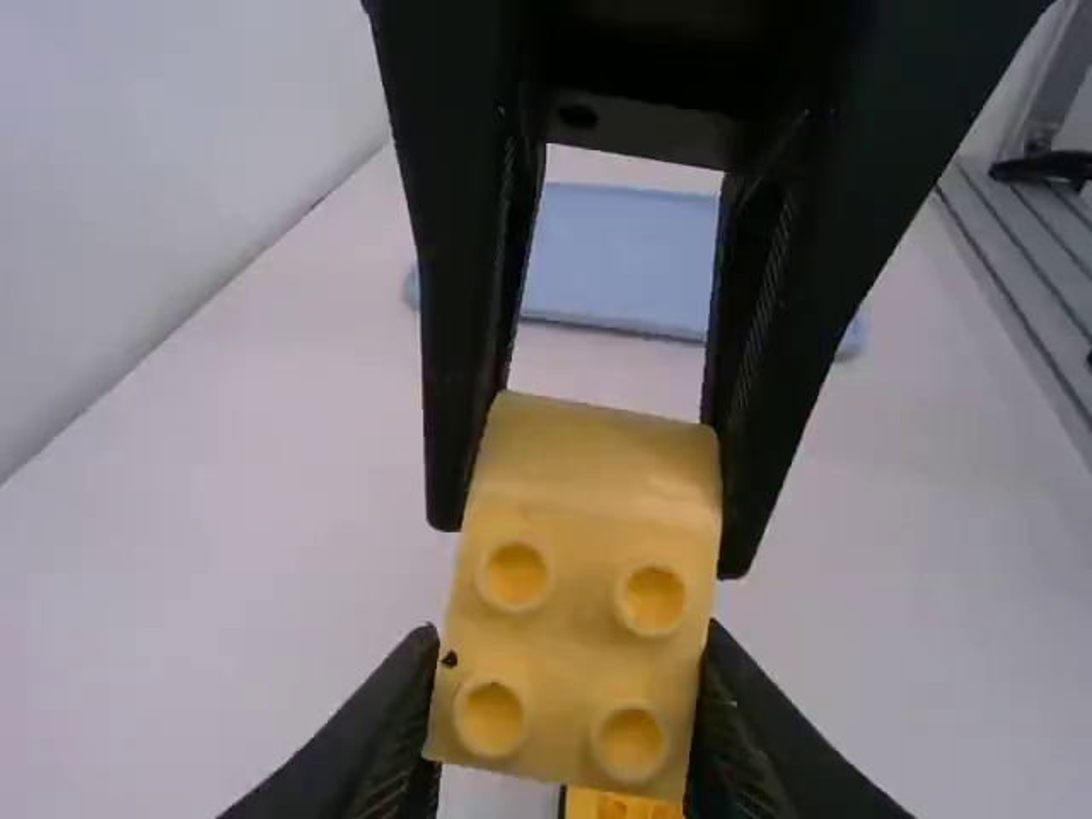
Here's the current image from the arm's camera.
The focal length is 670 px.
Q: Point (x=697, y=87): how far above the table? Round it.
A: Its height is 27 cm.
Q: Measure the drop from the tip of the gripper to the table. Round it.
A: I'd estimate 21 cm.
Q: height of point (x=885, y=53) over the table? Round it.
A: Its height is 28 cm.
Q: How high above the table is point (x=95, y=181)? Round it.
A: Its height is 12 cm.
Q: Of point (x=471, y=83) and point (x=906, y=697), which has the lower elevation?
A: Point (x=906, y=697) is lower.
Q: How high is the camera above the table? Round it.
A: The camera is at 30 cm.
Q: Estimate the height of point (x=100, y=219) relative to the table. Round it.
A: Its height is 9 cm.
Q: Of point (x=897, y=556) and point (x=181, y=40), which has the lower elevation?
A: Point (x=897, y=556) is lower.
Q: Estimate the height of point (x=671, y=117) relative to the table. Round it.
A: Its height is 26 cm.
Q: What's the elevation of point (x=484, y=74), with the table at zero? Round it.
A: It's 28 cm up.
